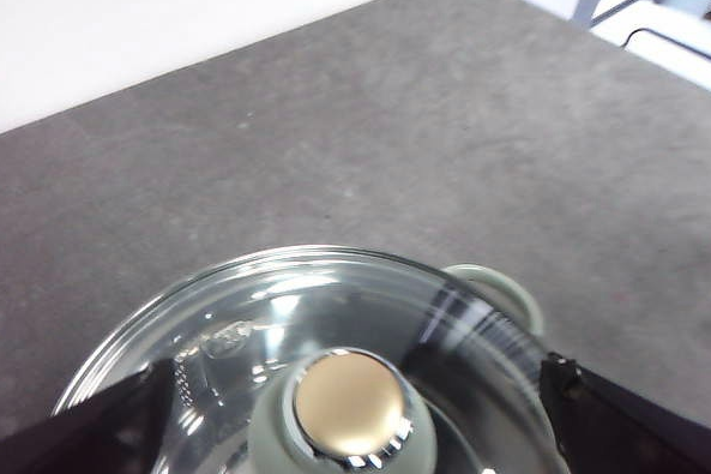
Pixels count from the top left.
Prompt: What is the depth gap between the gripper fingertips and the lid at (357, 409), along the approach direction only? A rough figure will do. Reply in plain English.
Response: Along the tool axis, the lid at (357, 409) sits beyond the tool tip by 0.05m.

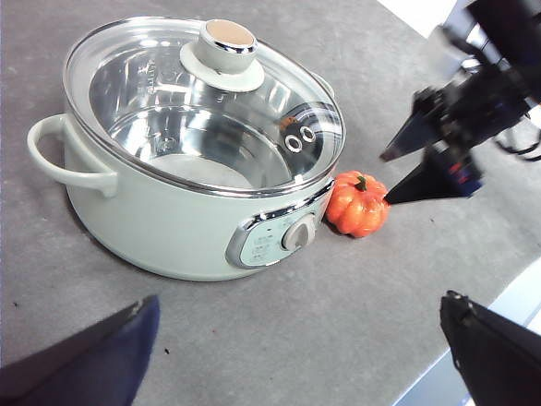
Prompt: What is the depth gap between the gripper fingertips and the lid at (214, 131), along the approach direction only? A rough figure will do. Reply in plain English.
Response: Along the tool axis, the lid at (214, 131) sits beyond the tool tip by 0.38m.

